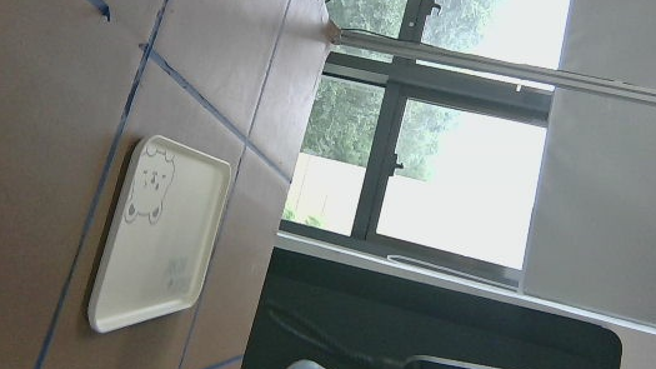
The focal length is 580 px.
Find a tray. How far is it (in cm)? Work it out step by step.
Location: (165, 223)
Endpoints: (138, 322), (186, 147)
Size in the image = sqrt((186 - 138)**2 + (322 - 147)**2) = 181 px
True size ~ 22.8 cm
Distance = focal length * true size / size in the image = 580 * 22.8 / 181 = 73.1 cm
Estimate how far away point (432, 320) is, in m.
2.082
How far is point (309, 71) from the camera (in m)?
1.346
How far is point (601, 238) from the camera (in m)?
2.373
